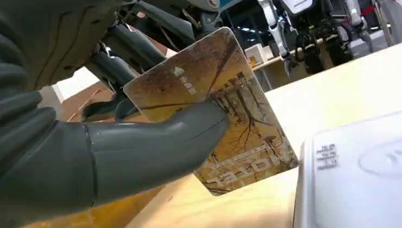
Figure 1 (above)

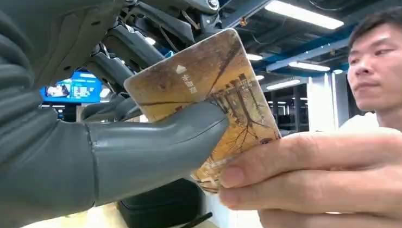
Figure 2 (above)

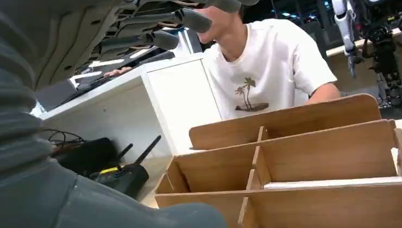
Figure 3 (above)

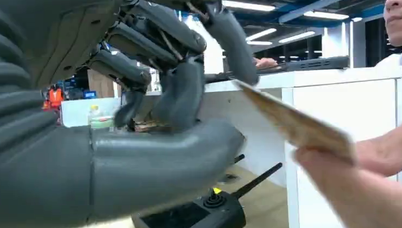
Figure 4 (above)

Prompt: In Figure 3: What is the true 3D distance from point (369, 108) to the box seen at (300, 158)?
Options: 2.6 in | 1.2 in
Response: 2.6 in

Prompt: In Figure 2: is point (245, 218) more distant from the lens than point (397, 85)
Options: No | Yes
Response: No

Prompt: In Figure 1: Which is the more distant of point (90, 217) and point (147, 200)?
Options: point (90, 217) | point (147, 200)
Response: point (147, 200)

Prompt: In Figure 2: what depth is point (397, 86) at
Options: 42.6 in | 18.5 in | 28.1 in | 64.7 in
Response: 18.5 in

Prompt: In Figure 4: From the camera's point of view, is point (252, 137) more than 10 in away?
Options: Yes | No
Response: Yes

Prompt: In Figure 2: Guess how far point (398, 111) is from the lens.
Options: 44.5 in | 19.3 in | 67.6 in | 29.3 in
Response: 19.3 in

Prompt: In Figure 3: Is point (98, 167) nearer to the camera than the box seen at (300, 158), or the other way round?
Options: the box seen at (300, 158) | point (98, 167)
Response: the box seen at (300, 158)

